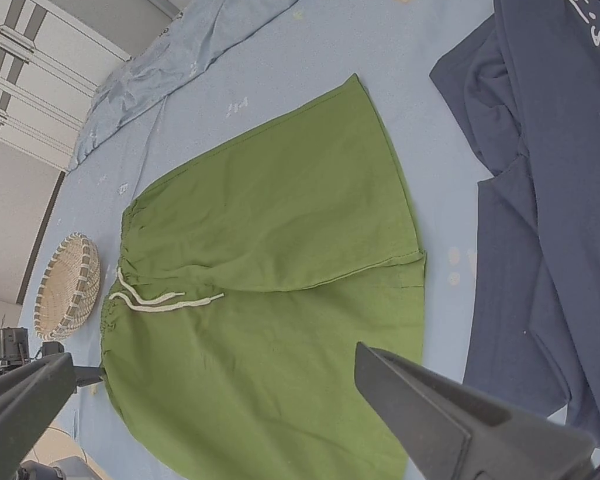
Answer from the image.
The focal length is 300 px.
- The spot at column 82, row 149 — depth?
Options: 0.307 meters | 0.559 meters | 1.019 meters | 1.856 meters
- 1.019 meters
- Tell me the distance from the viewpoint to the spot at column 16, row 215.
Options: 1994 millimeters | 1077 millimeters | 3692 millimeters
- 1994 millimeters
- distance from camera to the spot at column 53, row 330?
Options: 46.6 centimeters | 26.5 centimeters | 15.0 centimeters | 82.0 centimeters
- 46.6 centimeters
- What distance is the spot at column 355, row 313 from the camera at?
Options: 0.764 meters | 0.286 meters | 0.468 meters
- 0.286 meters
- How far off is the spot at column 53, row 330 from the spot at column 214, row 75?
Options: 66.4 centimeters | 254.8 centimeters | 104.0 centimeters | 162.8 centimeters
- 66.4 centimeters
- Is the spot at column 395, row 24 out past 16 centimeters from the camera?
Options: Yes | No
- Yes
